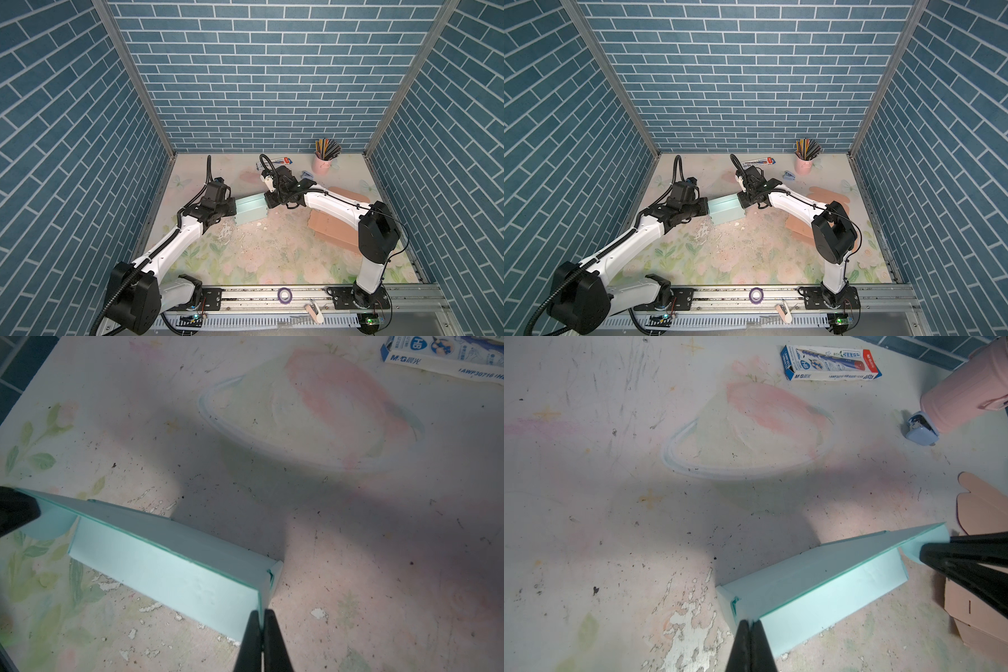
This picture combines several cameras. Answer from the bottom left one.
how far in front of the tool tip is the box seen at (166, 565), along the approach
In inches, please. approx. 1.2 in
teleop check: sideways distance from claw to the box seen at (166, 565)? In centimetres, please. 5.8 cm left
